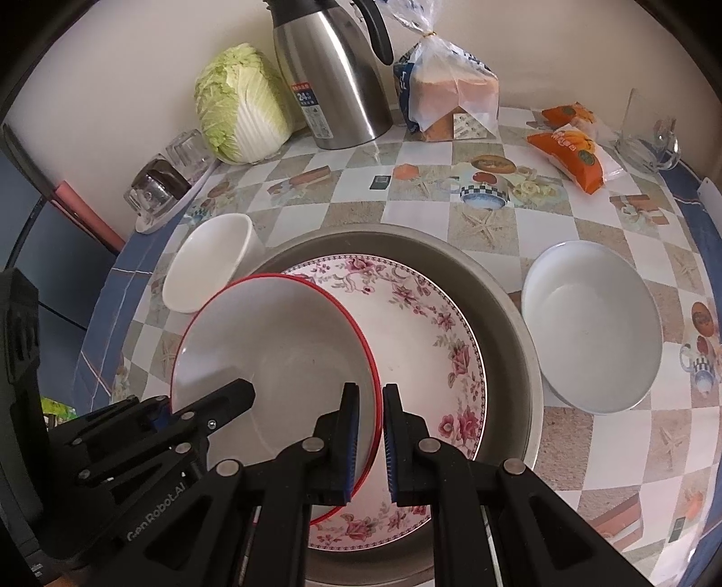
The camera sees pixel [305, 140] at a depth of 15.5 inches.
From the lens, pixel [492, 279] is about 5.7 inches away.
The direct distance between pixel [492, 279] and pixel [493, 258] works out to 3.4 inches.
In this photo, of pixel [493, 258] and pixel [245, 332], the more distant one is pixel [493, 258].
Measured from the camera, pixel [266, 116] is 12.2 inches away.
